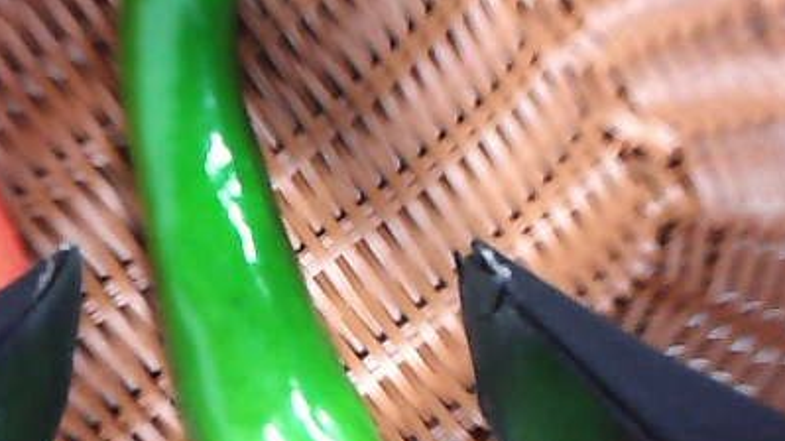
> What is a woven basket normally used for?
It is normally used for holding, storing or carrying things.
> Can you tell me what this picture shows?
A long, shiny green object that looks like a pepper lies in a brown woven basket between two black gripper fingers, with a bit of something red at the left edge.
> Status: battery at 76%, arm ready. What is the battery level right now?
76%
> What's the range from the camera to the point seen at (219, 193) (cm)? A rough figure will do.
That's 15 cm.
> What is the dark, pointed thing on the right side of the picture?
A black gripper finger
